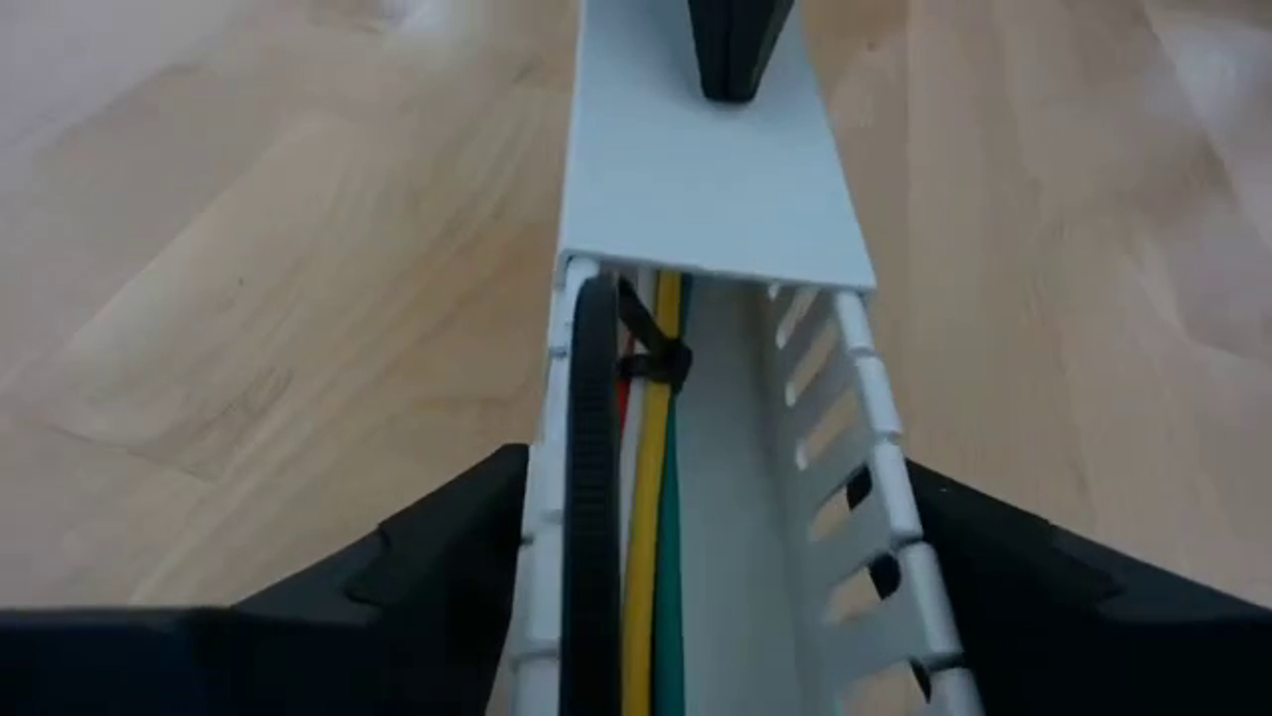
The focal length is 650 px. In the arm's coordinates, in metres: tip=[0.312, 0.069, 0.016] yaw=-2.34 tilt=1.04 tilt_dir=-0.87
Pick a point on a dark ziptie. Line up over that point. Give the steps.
Dark ziptie: at (589, 583)
Spot straight below the gripper: (684, 505)
Error right in the picture ≈ -0.020 m
Error up in the picture ≈ -0.031 m
Picture right, in the arm's axes = (cos(yaw), sin(yaw)) = (cos(-2.34), sin(-2.34)) = (-0.696, -0.718)
Picture up, in the arm's axes = (-sin(yaw), cos(yaw)) = (0.718, -0.696)
Move = error right × picture right + error up × picture up = -0.020 × (-0.696, -0.718) + (-0.031) × (0.718, -0.696) = (-0.008, 0.036) m
Goal = tip + move = (0.312, 0.069) + (-0.008, 0.036) = (0.304, 0.105) m
Length of the move = √((-0.008)² + 0.036²) = 0.037 m
Lined up already (within 0.02 m)? 0.037 ≥ 0.02, so no
